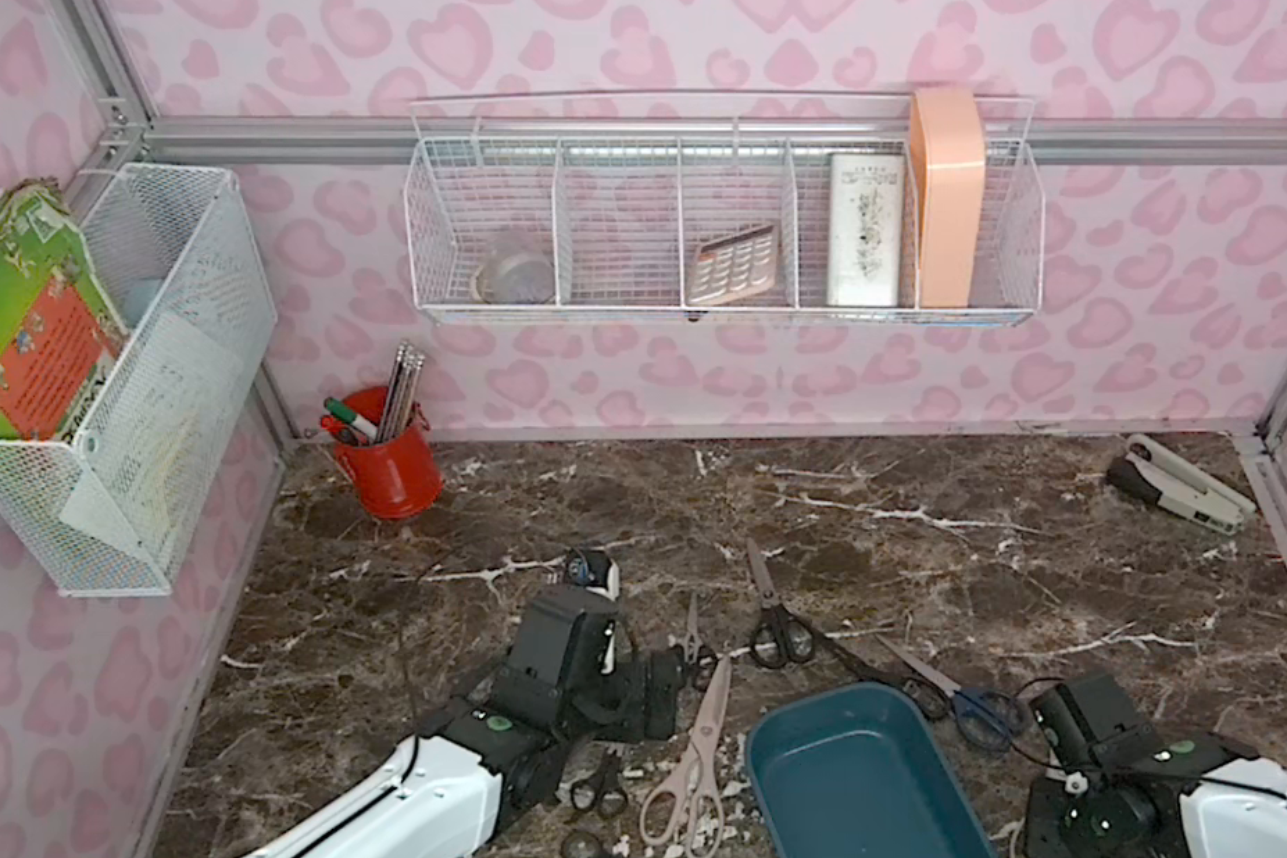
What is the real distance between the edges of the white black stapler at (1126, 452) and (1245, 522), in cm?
14.3
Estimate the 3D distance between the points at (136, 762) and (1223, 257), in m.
1.21
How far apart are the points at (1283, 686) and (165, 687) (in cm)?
110.9
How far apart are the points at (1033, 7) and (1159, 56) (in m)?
0.13
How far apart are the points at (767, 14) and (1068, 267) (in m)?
0.42
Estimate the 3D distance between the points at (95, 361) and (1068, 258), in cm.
91.6
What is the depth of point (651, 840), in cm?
91.7
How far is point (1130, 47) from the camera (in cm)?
93.1
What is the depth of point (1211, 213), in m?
1.06
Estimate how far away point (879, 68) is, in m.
0.95
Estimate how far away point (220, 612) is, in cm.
114.1
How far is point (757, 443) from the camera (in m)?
1.23
